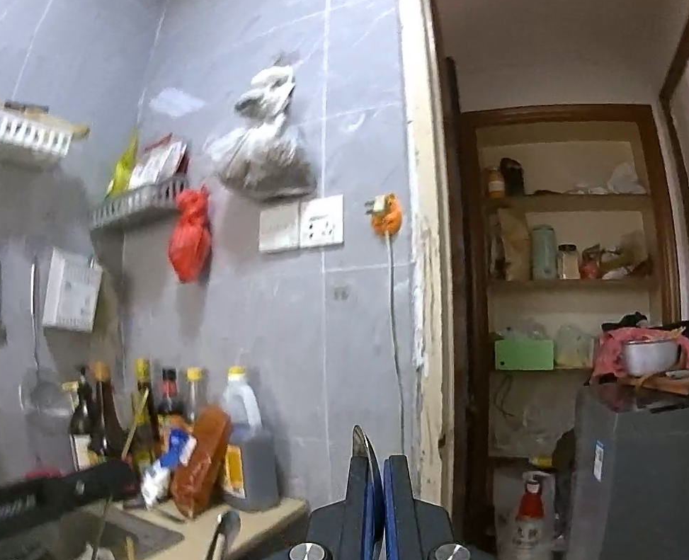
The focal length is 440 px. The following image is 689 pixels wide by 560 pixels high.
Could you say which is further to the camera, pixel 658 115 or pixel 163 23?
pixel 658 115

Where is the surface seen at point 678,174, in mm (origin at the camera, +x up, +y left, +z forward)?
(519, -1374, 1403)

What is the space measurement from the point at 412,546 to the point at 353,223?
69.1 cm

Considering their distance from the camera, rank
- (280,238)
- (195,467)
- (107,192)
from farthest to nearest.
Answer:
1. (107,192)
2. (280,238)
3. (195,467)

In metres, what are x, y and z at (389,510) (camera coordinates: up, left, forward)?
(-0.053, -0.010, 0.091)

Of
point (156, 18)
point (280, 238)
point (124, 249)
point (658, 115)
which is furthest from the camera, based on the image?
point (658, 115)

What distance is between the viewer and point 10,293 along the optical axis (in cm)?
72.3

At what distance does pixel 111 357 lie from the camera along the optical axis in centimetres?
94.3

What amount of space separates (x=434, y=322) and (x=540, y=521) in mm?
1159

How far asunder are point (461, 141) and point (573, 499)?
157.6 centimetres

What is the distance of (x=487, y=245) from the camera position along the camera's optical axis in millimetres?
1855

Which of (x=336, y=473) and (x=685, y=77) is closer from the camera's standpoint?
(x=336, y=473)

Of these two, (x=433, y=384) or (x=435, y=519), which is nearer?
(x=435, y=519)

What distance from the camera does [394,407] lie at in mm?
684

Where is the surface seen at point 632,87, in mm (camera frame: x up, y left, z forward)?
(991, -1320, 1596)

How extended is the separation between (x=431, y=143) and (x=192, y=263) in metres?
0.497

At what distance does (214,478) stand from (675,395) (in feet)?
3.582

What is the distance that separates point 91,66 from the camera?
3.008 ft

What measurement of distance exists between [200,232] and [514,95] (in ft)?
5.556

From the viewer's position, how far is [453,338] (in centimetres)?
70.2

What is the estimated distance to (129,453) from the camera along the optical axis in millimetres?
729

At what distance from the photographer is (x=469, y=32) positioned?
1.774 m

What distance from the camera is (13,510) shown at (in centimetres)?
10.7
